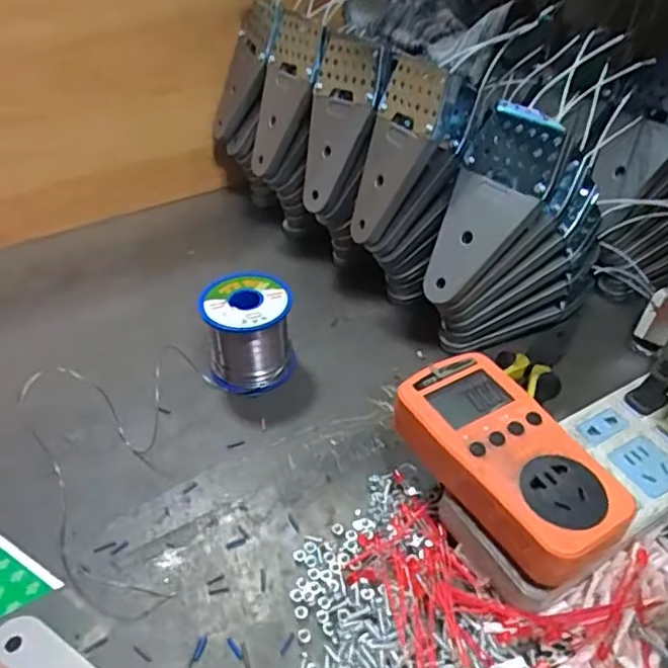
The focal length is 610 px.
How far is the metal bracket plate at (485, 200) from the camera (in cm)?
42.6
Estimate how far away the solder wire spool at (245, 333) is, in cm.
45.9
